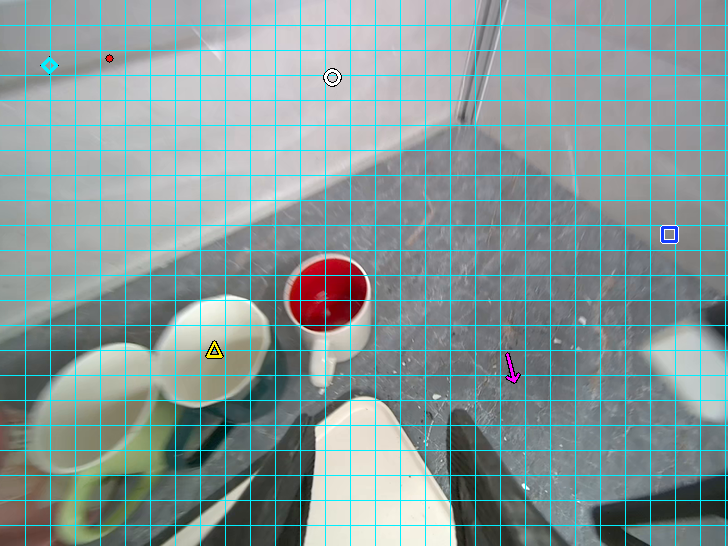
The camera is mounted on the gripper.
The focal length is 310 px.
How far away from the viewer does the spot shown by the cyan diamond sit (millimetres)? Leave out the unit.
282

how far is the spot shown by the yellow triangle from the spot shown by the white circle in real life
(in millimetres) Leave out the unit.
370

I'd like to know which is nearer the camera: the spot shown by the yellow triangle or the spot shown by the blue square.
spot shown by the yellow triangle

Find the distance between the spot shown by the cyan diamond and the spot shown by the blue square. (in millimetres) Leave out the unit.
773

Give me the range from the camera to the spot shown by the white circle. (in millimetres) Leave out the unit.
431

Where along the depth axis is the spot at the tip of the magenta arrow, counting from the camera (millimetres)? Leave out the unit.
333

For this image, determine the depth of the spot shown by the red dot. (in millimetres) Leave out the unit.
299

